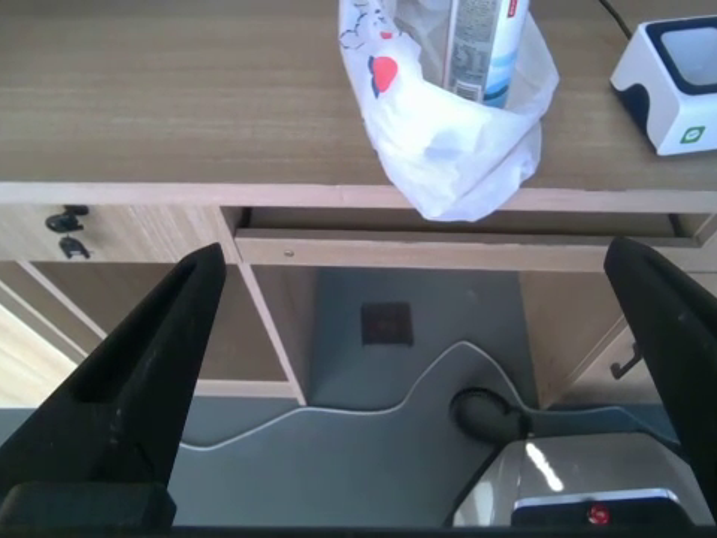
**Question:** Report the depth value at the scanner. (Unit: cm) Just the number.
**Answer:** 40.5

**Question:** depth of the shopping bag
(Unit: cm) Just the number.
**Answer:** 33.0

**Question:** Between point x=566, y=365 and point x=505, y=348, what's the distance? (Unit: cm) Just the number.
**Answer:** 22.0

